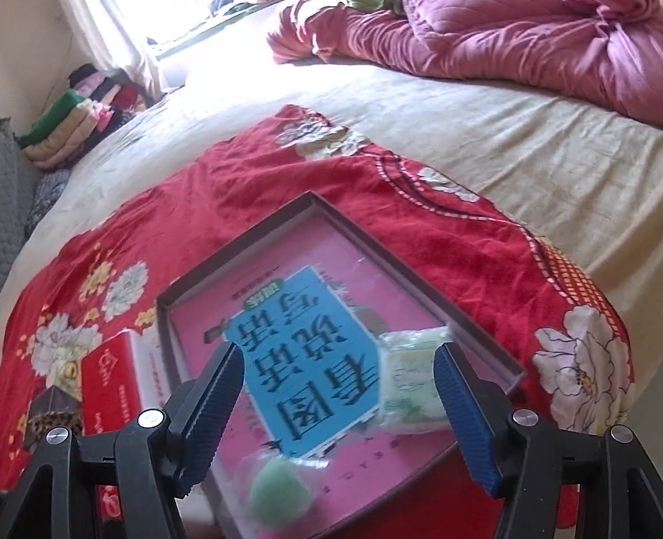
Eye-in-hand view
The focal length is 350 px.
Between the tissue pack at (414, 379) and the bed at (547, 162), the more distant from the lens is the bed.
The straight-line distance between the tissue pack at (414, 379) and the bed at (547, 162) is 306 mm.
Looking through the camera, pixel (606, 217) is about 269 mm away.
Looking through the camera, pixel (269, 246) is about 398 mm away.
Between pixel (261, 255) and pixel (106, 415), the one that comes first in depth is pixel (106, 415).
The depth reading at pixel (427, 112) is 506 mm.
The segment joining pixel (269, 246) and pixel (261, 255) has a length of 14 mm.
